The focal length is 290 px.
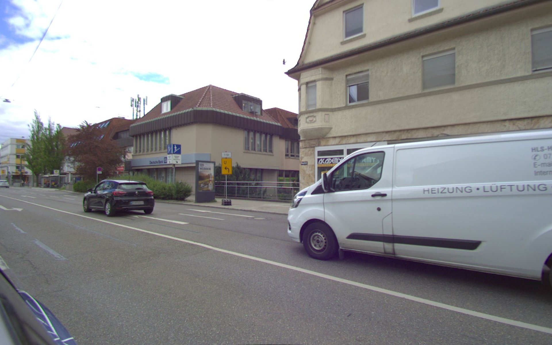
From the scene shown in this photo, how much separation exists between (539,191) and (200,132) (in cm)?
2686

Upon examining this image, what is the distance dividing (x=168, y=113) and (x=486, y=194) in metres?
33.3

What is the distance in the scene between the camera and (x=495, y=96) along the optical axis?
33.6 ft

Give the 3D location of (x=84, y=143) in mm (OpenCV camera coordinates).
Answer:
(-21705, -3232, 33325)

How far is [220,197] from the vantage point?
24.0 m

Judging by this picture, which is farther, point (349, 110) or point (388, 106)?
point (349, 110)

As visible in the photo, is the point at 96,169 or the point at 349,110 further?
the point at 96,169

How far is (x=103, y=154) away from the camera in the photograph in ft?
114

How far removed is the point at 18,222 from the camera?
10117mm

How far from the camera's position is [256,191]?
25.1 m

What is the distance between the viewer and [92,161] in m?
31.5

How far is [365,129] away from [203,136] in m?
18.3

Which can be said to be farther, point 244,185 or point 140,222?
point 244,185

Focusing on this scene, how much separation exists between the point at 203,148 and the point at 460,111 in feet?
71.6

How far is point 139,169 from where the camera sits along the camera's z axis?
3558 cm

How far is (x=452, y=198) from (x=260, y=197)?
68.8 ft

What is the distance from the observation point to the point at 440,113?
1119cm

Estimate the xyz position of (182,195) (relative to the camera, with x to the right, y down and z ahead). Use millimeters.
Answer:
(-5733, 1475, 18493)

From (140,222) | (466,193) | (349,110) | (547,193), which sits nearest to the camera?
(547,193)

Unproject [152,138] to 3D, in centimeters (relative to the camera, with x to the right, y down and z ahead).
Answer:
(-1422, -382, 3428)

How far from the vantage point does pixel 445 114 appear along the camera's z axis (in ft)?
36.3

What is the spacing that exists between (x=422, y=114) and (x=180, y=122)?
23.2 meters

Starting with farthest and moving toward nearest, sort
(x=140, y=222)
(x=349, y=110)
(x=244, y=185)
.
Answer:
(x=244, y=185), (x=349, y=110), (x=140, y=222)
